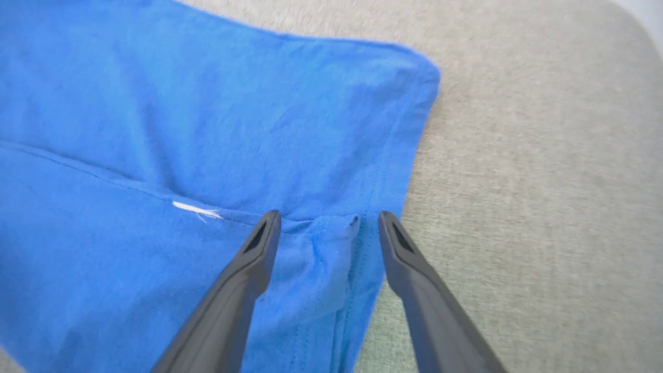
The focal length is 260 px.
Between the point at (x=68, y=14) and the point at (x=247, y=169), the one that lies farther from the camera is the point at (x=68, y=14).
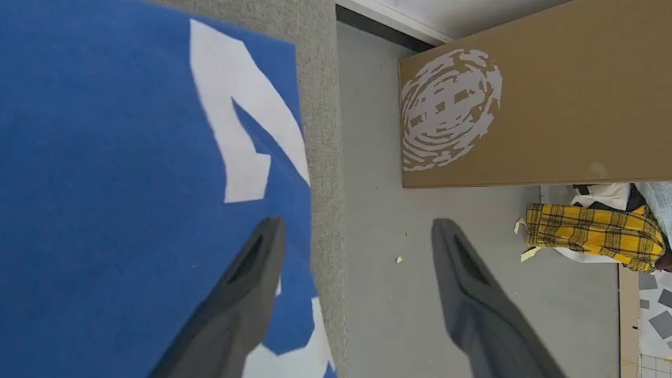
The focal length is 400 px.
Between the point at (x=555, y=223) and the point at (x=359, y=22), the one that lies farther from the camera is the point at (x=555, y=223).
